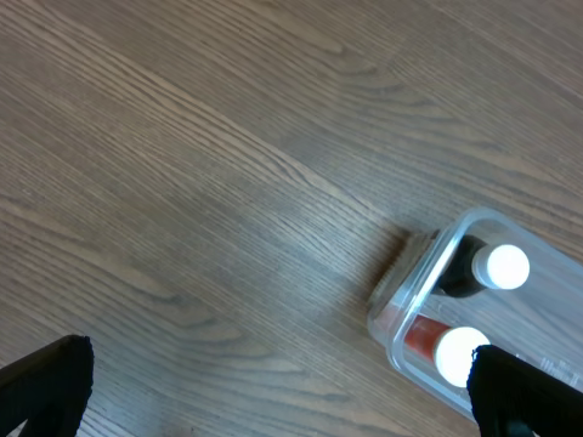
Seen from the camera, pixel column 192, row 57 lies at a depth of 365 mm.
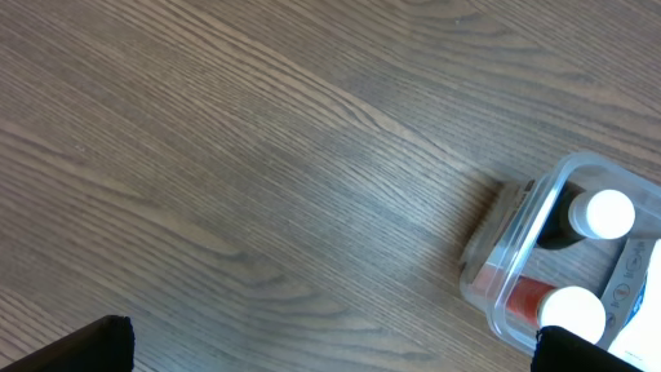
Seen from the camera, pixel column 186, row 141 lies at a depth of 351 mm.
